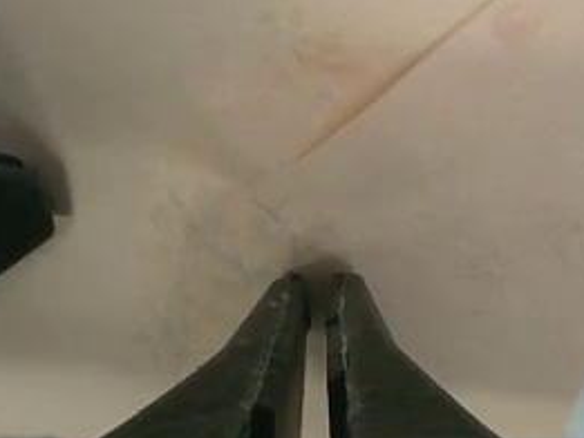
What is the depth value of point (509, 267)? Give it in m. 0.146 m
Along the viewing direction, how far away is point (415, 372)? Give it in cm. 10.0 cm
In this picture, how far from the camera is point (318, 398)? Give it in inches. 3.7 in
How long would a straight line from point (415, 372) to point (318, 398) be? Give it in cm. 1.3 cm
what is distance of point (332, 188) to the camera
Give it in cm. 14.2 cm
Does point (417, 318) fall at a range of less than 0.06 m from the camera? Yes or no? No
